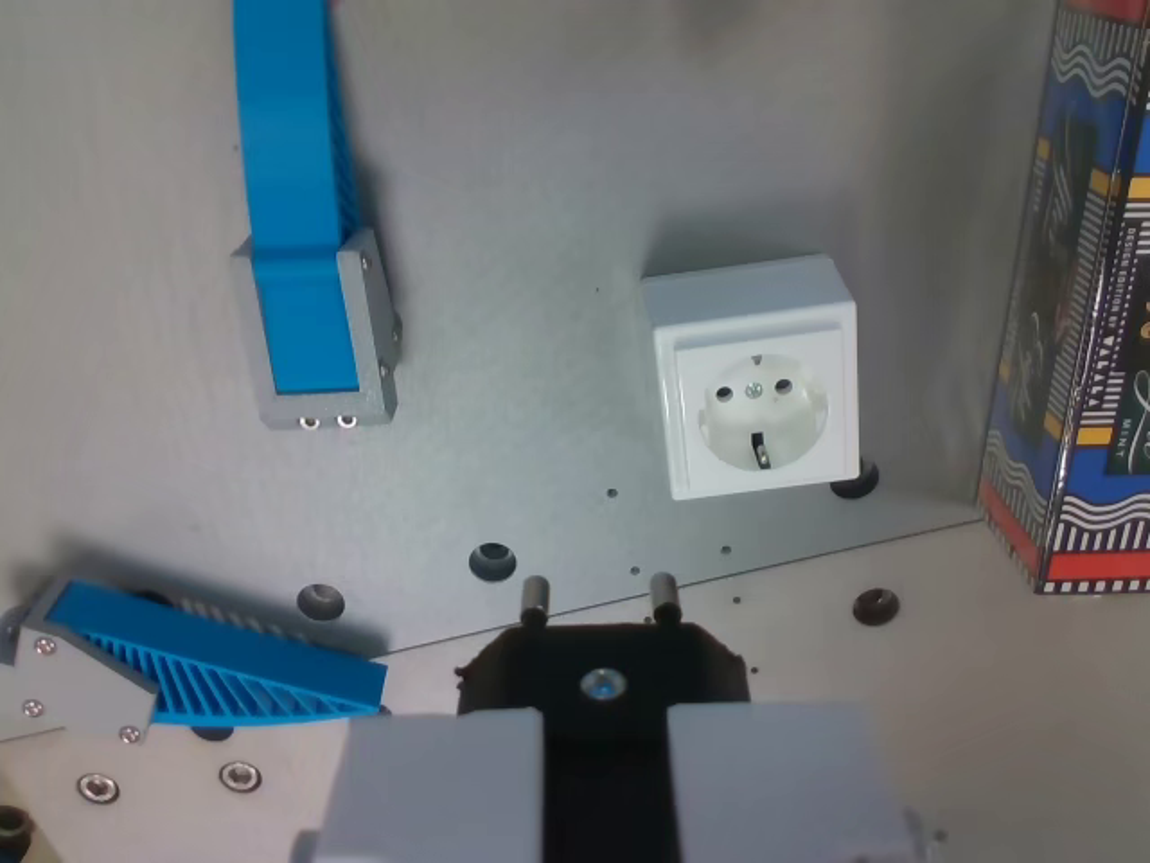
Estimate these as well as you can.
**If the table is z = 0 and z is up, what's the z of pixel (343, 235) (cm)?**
2.8

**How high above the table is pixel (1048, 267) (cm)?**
3.0

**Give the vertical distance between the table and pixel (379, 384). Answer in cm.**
4.0

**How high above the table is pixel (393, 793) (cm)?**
27.8

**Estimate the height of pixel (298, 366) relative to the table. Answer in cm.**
3.9

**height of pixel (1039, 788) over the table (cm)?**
0.0

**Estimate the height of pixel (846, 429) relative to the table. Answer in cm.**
4.9

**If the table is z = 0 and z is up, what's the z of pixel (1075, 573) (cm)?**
6.1

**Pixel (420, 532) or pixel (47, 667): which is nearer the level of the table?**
pixel (420, 532)

